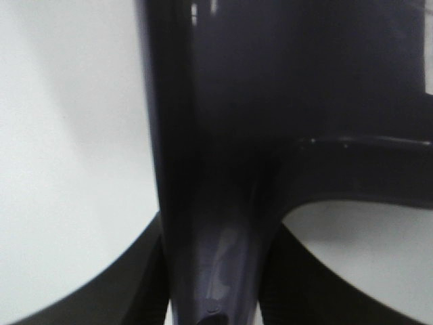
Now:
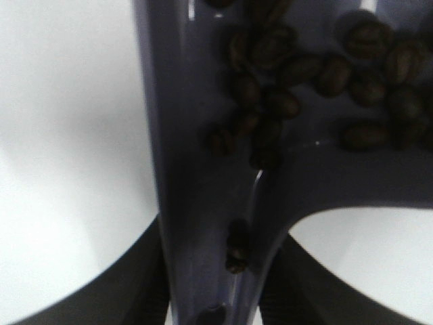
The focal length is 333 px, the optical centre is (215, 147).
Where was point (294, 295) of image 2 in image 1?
on the gripper
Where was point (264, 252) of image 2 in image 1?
on the gripper
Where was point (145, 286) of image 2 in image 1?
on the gripper
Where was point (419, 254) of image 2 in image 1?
out of view
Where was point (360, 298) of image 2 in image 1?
on the gripper
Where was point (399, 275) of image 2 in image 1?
out of view
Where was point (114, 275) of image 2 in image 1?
on the gripper
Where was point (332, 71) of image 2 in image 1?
out of view
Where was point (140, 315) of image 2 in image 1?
on the gripper
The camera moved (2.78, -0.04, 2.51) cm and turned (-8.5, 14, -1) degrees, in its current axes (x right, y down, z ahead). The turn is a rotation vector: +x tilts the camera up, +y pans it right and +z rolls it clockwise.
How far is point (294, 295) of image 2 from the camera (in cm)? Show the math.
Match in image 1: it moves with the camera, so can't triangulate
Depth by eye ≈ 7.2 cm
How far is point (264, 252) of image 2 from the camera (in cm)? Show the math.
Match in image 1: it moves with the camera, so can't triangulate
Depth by eye ≈ 10.1 cm
